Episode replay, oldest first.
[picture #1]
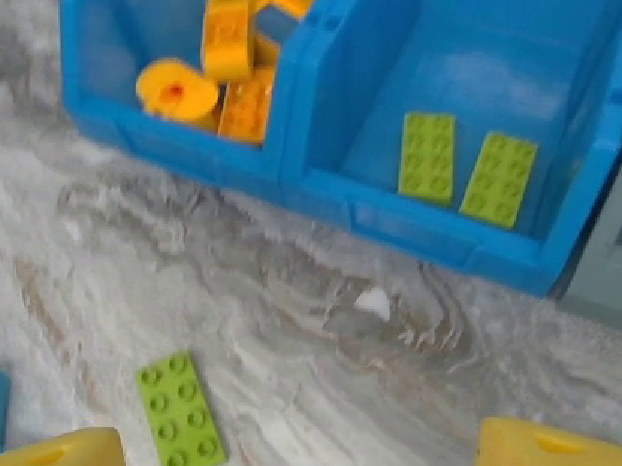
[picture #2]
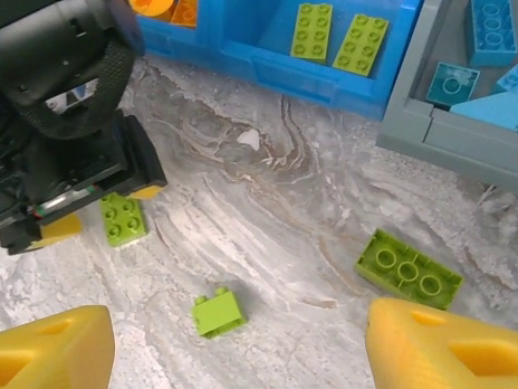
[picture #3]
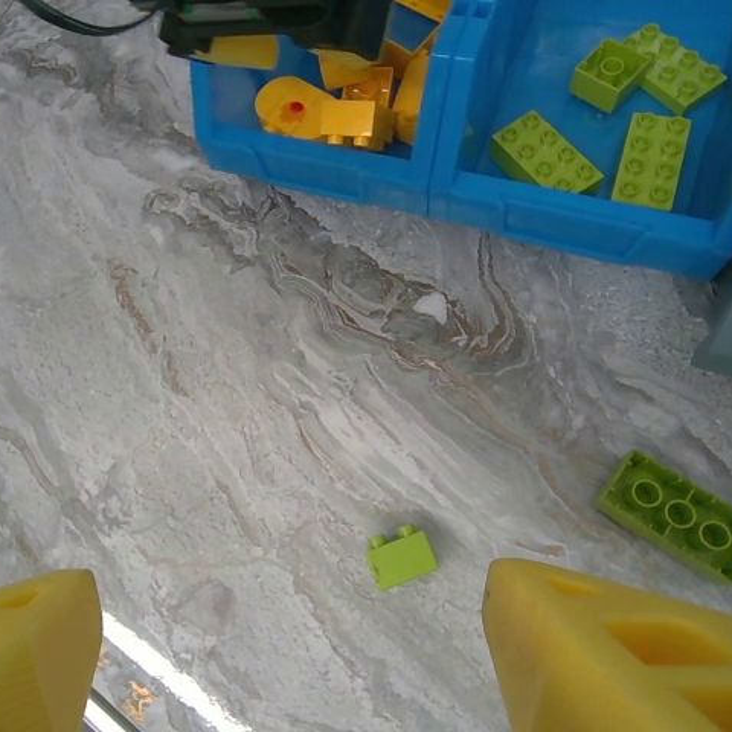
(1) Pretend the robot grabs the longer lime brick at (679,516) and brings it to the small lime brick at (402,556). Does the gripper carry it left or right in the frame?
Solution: left
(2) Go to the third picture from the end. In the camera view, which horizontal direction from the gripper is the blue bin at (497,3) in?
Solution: right
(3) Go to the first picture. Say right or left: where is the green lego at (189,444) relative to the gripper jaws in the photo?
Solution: left
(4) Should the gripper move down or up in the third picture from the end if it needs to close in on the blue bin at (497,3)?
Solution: up
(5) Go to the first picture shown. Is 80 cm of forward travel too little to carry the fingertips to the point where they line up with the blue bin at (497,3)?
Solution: no
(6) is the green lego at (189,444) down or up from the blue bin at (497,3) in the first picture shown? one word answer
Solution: down
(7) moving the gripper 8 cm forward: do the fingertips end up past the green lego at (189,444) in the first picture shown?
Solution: no
